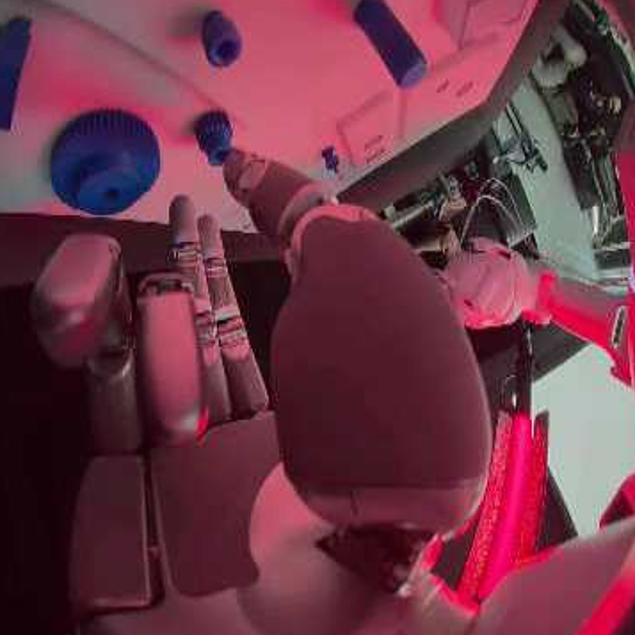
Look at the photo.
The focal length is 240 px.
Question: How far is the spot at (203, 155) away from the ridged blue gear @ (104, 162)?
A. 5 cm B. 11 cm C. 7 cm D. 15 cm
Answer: C

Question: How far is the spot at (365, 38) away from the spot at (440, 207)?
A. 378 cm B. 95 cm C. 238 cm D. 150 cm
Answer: D

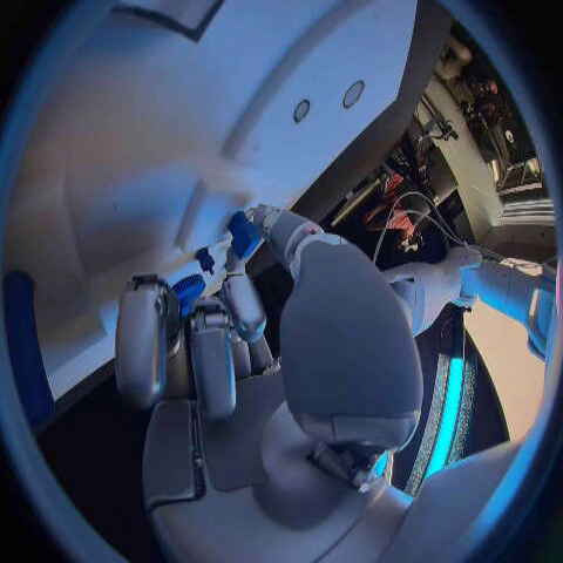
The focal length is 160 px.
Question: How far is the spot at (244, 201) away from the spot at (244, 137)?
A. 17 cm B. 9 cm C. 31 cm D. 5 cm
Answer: D

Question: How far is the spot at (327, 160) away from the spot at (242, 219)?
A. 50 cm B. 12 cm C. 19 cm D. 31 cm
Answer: B

